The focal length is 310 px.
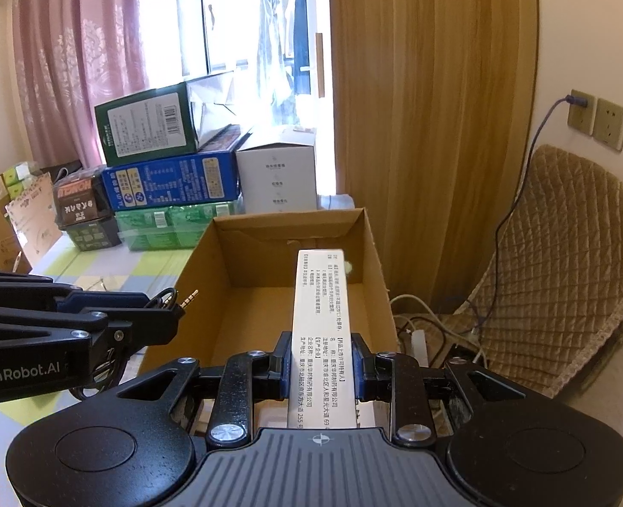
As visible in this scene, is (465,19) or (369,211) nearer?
(465,19)

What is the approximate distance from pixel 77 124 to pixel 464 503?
1.941 meters

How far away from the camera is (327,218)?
0.421 meters

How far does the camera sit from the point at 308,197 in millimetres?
554

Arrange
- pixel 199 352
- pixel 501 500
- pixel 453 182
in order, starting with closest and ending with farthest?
pixel 501 500, pixel 199 352, pixel 453 182

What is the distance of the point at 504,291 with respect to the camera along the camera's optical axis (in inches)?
27.02

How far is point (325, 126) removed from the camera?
0.705 meters

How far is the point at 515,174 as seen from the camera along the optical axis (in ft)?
2.315

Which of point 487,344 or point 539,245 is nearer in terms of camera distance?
point 539,245

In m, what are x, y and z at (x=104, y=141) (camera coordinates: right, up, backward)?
(-0.385, 0.210, -0.478)

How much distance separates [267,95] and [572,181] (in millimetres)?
1816

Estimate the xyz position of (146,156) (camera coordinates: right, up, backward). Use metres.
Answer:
(-0.292, 0.174, -0.497)

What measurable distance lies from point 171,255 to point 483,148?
29.41 inches

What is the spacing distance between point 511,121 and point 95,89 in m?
1.802

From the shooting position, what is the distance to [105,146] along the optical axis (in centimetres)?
48.3

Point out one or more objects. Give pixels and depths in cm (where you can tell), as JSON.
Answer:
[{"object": "cardboard box", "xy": [374, 267]}, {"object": "quilted chair", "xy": [556, 267], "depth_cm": 50.6}, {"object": "long white medicine box", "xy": [321, 309], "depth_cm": 13.2}]

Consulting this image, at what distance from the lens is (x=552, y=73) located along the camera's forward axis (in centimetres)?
48.8

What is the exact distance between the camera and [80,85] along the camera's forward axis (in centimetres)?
117.9
